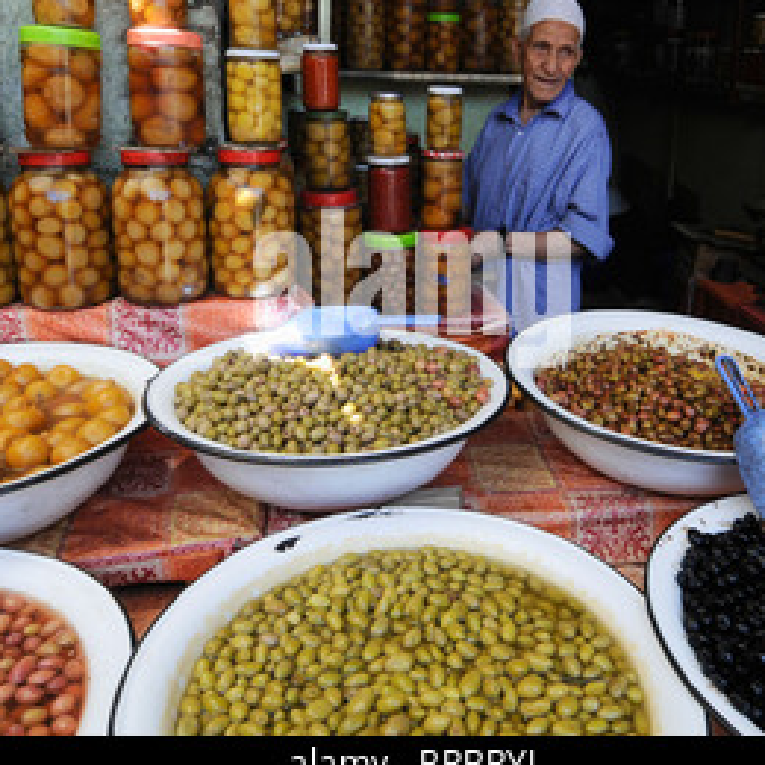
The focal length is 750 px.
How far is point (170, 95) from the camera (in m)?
1.687
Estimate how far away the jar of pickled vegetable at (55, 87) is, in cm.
161.4
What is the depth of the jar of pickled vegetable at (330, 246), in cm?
197.3
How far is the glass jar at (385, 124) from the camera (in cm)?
199.9
